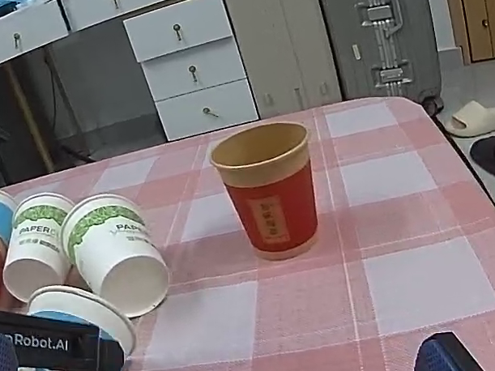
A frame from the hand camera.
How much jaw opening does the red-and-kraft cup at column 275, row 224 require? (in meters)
0.059 m
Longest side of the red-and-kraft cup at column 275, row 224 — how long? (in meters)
0.103 m
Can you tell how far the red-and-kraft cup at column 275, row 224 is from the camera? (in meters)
0.352 m
